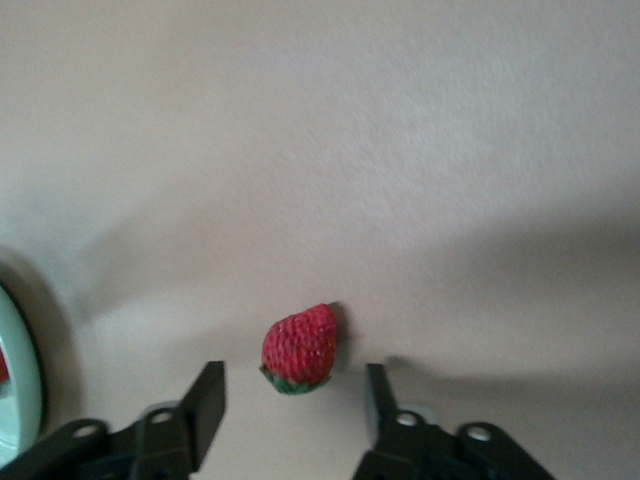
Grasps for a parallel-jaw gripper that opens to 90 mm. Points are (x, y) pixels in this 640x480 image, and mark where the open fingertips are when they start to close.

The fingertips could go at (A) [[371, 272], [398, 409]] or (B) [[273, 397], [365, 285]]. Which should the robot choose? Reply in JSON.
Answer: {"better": "B", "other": "misses"}

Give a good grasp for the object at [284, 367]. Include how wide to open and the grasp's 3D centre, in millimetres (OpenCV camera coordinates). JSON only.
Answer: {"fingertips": [[277, 293], [345, 399]], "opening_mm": 55, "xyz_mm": [-5, 46, 173]}

